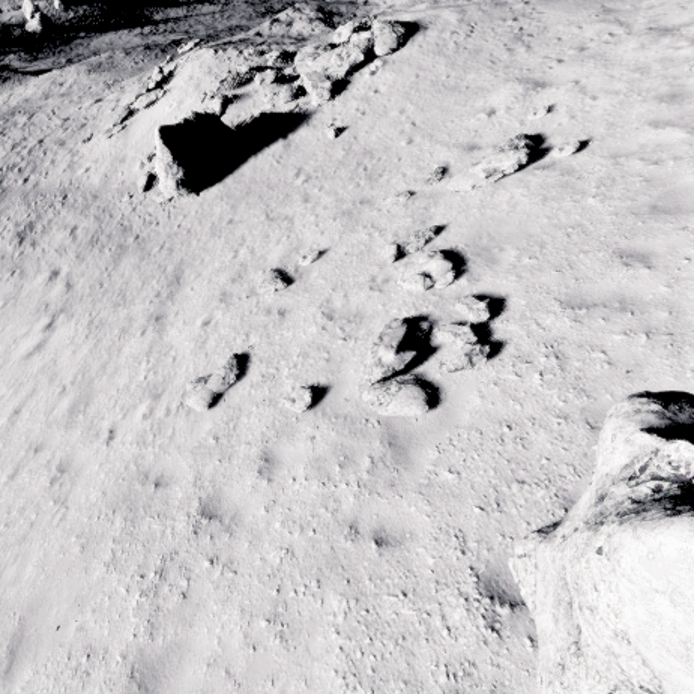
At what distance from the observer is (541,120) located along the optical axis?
1178 centimetres

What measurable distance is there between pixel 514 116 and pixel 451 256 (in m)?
5.84

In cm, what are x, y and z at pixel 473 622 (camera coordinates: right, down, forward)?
(119, 260, 433)

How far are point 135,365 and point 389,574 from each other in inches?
327

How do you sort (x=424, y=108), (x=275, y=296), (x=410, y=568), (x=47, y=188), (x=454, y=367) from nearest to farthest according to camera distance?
(x=410, y=568), (x=454, y=367), (x=275, y=296), (x=424, y=108), (x=47, y=188)

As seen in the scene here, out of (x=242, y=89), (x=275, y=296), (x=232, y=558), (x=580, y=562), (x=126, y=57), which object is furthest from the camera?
(x=126, y=57)

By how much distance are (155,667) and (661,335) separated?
7184mm

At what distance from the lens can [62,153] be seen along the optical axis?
26314 mm

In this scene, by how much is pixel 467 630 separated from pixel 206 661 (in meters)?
2.97

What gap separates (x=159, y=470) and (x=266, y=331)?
3410 millimetres

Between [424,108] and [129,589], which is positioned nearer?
[129,589]

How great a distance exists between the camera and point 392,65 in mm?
18452

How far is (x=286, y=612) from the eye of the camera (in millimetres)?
5176

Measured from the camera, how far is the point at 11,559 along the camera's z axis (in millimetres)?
7758

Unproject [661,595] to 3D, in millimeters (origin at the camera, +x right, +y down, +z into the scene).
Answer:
(1464, 1163, 2175)

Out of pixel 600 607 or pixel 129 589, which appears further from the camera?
pixel 129 589

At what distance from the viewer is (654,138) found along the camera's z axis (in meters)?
9.12

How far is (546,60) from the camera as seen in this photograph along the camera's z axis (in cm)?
1446

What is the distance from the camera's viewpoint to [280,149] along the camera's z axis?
17.6 meters

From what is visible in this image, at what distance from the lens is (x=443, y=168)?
1192cm

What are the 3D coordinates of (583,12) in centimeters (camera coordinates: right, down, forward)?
(738, -1036, 1605)

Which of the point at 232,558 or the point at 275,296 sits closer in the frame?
the point at 232,558

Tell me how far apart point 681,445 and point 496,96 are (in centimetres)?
1338
